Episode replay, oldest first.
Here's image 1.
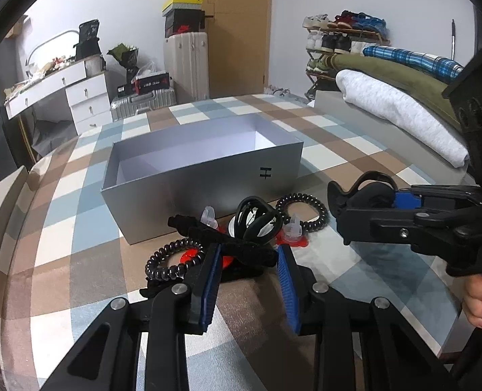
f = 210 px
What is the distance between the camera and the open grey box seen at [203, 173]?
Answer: Maybe 0.162 m.
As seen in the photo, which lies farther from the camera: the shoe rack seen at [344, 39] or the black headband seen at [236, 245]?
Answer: That would be the shoe rack.
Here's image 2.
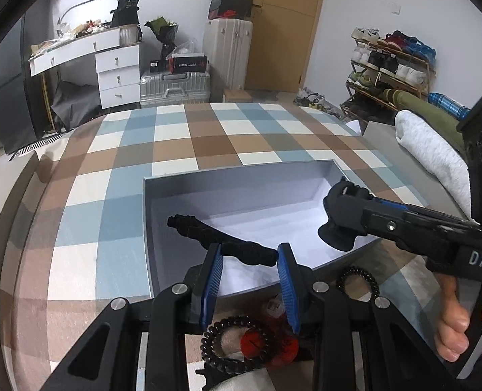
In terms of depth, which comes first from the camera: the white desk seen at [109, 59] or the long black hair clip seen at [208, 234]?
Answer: The long black hair clip is nearer.
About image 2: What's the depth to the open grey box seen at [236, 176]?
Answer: About 0.186 m from the camera.
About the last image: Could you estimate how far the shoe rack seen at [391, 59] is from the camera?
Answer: I'd say 0.874 m.
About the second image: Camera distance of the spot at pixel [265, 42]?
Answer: Looks like 1.693 m.
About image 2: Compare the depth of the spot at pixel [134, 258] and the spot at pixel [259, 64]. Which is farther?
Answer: I think the spot at pixel [259, 64].
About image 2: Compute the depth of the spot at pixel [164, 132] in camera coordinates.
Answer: Estimated at 0.348 m.
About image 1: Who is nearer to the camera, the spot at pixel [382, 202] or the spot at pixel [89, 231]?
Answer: The spot at pixel [382, 202], by the look of it.
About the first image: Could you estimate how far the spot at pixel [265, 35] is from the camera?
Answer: 1.879 m, roughly.
